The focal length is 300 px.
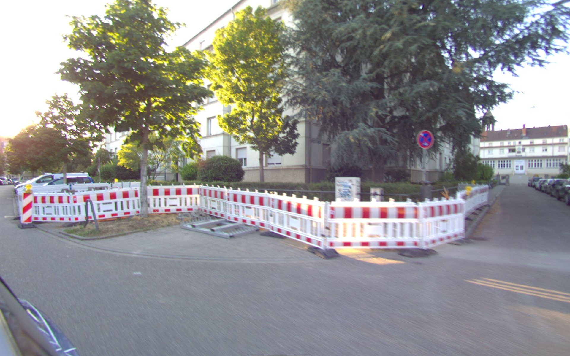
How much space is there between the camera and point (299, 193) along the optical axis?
11.9 meters

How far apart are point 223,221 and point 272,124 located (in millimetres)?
8348

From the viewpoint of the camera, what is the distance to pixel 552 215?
11857mm

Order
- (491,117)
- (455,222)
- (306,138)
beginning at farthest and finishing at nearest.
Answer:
(306,138)
(491,117)
(455,222)

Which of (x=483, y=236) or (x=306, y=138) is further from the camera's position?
(x=306, y=138)

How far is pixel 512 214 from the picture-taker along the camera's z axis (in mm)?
13085

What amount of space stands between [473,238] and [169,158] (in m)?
28.9

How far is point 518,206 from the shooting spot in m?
16.9

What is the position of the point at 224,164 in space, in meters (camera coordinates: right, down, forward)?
(-3.50, -0.76, 18.37)

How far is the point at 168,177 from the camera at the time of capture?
3603 centimetres

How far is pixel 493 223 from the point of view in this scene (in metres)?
10.8

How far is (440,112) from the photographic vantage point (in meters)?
11.3

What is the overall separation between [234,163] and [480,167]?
2478 centimetres

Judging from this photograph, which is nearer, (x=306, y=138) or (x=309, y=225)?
(x=309, y=225)

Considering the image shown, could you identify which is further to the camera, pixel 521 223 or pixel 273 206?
pixel 521 223

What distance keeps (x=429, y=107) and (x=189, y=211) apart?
10.1 metres

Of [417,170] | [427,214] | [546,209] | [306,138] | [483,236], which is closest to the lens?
[427,214]

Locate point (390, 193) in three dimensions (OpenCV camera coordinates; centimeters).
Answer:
(350, 51, 948)

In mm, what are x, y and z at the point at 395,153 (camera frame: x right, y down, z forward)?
(5691, -1113, 14604)

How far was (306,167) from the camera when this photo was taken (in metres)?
20.0

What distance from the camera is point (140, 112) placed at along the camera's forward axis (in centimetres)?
1010

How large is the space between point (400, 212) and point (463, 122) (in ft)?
28.3

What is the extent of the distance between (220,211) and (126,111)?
4.44 m
